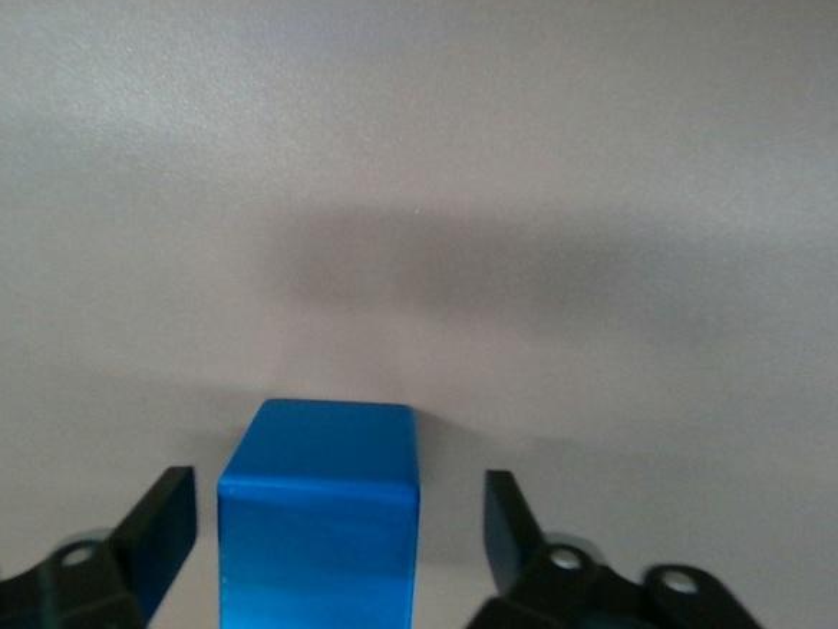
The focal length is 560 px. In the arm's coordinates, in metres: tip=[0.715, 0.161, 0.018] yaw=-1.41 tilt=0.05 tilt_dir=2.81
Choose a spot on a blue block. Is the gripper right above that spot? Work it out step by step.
Blue block: pixel (319, 486)
Going straight down, the gripper lands at: (345, 488)
Gap right in the image ≈ -0.004 m
Gap up in the image ≈ 0.018 m
Image right, in the arm's axes = (cos(yaw), sin(yaw)) = (cos(-1.41), sin(-1.41)) = (0.160, -0.987)
Image up, in the arm's axes = (-sin(yaw), cos(yaw)) = (0.987, 0.160)
Move = gap right · image right + gap up · image up = -0.004 · (0.160, -0.987) + 0.018 · (0.987, 0.160) = (0.017, 0.007) m
Goal = tip + move = (0.715, 0.161) + (0.017, 0.007) = (0.732, 0.168) m
Distance to move = √(0.017² + 0.007²) = 0.018 m
Lined up (within 0.02 m)? 0.018 < 0.02, so yes
